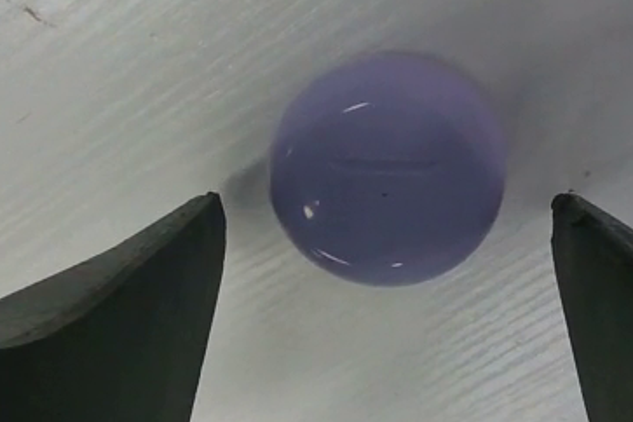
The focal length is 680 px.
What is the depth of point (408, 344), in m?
0.166
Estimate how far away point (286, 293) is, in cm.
16.2
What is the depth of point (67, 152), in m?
0.151
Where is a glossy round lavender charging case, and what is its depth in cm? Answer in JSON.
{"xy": [389, 147], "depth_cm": 13.4}
